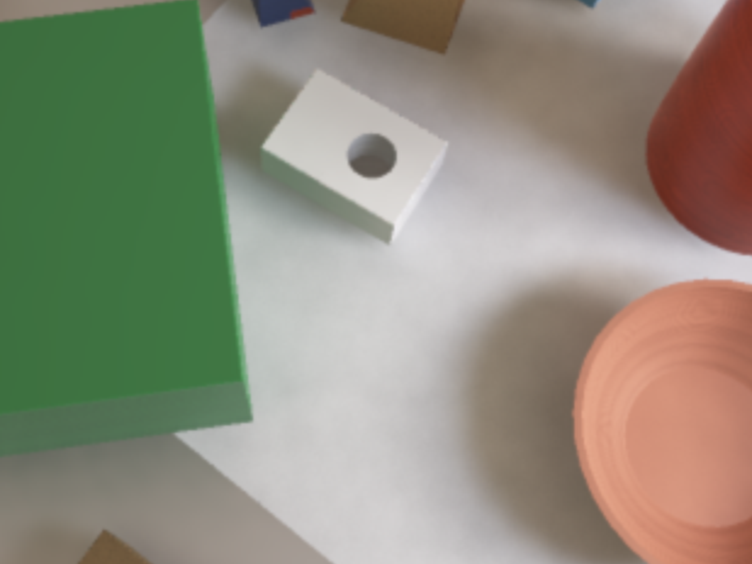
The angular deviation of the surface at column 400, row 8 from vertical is 0°.
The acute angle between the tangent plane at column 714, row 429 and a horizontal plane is 0°.
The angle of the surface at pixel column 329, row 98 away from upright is 90°.
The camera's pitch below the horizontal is 73°.
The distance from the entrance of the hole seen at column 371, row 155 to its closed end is 1 inch.
